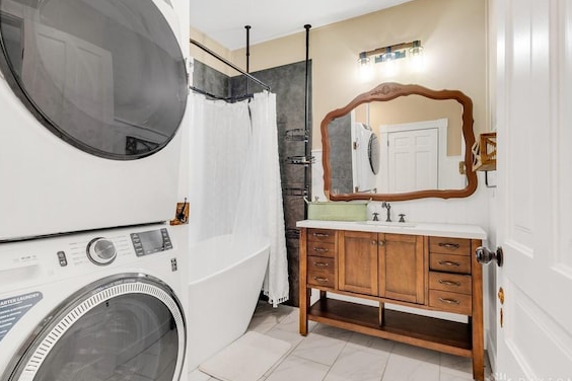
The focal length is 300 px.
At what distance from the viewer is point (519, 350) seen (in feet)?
2.65

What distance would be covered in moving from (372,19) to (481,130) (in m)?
1.31

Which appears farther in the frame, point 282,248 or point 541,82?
point 282,248

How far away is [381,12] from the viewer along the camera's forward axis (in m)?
2.61

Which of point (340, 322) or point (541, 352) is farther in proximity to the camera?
point (340, 322)

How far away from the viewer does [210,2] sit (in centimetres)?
243

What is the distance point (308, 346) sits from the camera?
7.36 feet

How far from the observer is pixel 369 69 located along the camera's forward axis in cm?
266

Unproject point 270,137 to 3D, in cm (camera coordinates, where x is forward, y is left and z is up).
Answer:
(268, 15, 48)

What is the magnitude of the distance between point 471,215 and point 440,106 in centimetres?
87

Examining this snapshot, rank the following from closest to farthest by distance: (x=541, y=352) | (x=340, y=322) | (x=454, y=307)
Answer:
(x=541, y=352) → (x=454, y=307) → (x=340, y=322)

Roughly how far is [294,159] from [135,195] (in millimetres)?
2141

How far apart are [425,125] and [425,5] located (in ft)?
3.21

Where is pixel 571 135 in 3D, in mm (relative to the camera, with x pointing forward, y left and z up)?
(548, -499, 98)

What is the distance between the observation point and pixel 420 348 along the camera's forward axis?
87.8 inches

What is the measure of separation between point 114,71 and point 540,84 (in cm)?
105

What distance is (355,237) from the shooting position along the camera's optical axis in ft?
7.31

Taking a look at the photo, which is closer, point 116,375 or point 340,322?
point 116,375

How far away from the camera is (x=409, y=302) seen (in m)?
2.07

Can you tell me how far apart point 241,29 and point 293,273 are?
8.01 feet

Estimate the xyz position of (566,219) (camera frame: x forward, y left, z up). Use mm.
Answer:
(570, -506, -52)

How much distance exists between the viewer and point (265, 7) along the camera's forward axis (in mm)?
2533

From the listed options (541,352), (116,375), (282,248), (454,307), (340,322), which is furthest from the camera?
(282,248)
